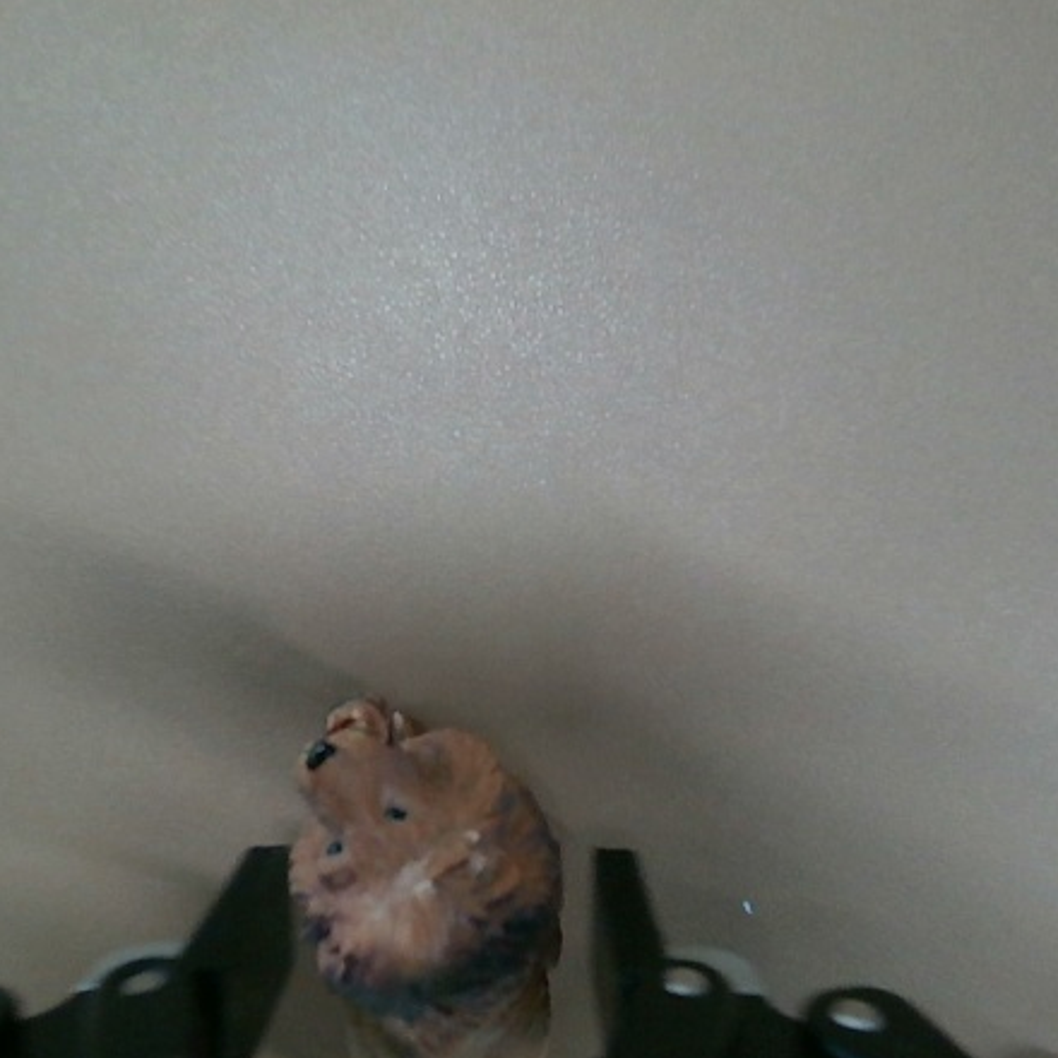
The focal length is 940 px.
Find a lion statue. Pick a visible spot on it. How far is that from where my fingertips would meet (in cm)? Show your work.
Where the fingertips would meet: at (439, 899), depth ≈ 16.4 cm
Lion statue: at (429, 862), depth ≈ 11.5 cm
Ahead = object depth − fingertip depth = 11.5 − 16.4 = -4.9 cm
Right of the fingertips ≈ 0.2 cm
Down from the fingertips ≈ -2.3 cm
Total distance = √(ahead² + right² + down²) = √((-4.9)² + 0.2² + (-2.3)²) = 5.4 cm
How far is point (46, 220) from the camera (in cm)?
16.6
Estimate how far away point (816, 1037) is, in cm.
10.4
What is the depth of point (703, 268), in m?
0.165
